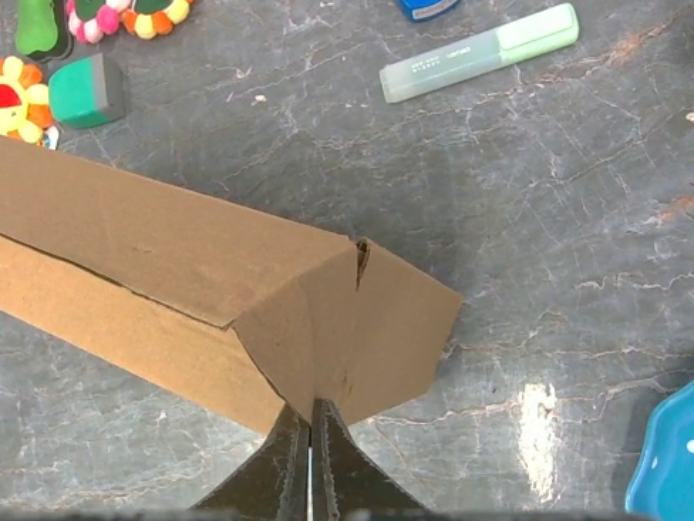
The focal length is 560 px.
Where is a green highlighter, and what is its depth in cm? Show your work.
Location: (546, 32)
Endpoints: (382, 85), (577, 20)
Apparent size = √((577 - 382)² + (85 - 20)²) = 206 px
Actual size ≈ 11.6 cm
Distance from the camera = focal length × actual size / apparent size = 560 × 11.6 / 206 = 31.5 cm
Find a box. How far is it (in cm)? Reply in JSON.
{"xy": [241, 309], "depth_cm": 12.6}
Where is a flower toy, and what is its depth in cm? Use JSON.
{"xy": [10, 93], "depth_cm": 42.0}
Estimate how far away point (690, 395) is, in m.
0.289
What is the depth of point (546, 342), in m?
0.330
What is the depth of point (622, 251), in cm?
32.1
